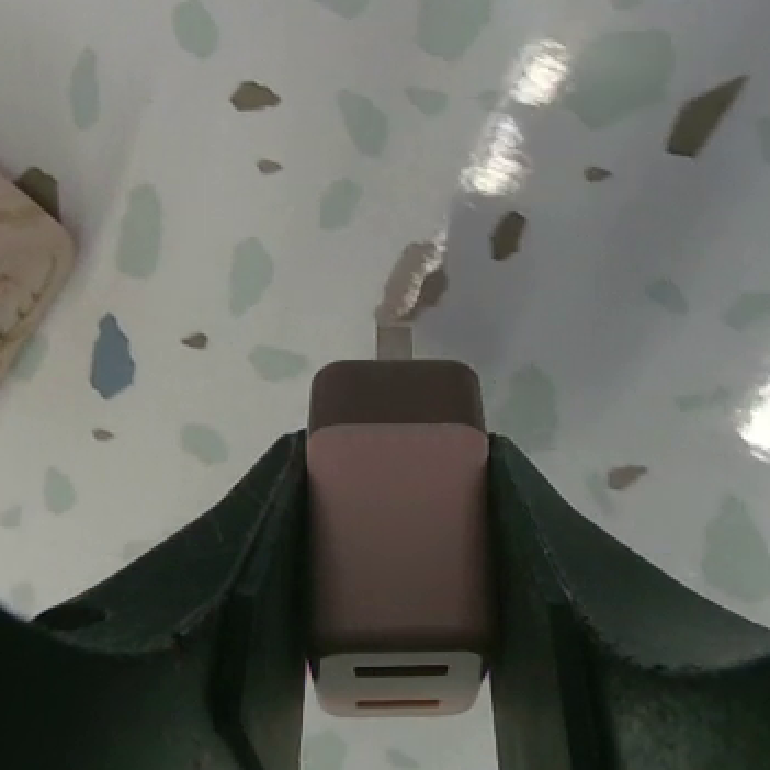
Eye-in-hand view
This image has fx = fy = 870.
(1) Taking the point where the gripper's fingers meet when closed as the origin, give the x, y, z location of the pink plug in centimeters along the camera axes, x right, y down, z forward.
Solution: (-0.1, 1.1, -3.1)
